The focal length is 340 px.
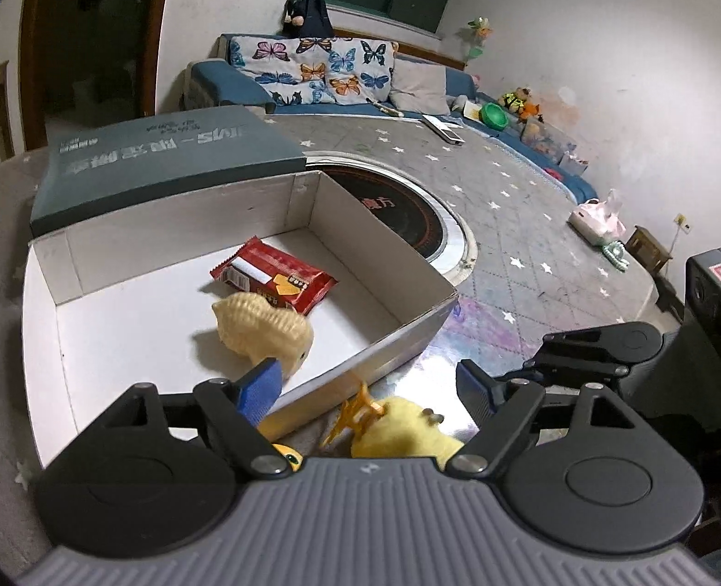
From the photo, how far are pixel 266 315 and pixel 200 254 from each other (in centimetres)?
12.5

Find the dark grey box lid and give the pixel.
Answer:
(156, 146)

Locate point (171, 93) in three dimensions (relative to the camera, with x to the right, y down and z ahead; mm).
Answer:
(-1110, -1140, 1510)

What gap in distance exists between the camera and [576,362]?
17.4 cm

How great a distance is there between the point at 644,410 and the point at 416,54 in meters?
3.202

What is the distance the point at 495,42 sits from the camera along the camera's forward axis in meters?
2.413

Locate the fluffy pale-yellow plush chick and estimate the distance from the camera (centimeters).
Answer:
[402,434], 16.4 centimeters

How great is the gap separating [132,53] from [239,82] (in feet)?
6.682

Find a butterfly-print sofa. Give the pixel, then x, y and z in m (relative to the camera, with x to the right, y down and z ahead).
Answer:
(326, 72), at (-0.210, -1.306, 1.729)

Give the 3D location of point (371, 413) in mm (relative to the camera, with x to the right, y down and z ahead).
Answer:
(6, 65, 176)

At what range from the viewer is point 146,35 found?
1.175 meters

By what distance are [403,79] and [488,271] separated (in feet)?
7.503

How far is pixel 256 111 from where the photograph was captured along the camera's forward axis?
1.151 metres

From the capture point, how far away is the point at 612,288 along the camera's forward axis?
1.506ft

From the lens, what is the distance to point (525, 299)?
36.7 cm

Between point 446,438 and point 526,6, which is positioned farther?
point 526,6

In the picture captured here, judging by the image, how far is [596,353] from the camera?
0.172 meters

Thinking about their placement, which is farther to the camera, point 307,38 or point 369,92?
point 369,92

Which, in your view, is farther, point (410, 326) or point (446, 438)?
point (410, 326)

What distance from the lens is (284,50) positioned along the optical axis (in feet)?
4.980

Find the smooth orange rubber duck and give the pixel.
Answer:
[282,450]
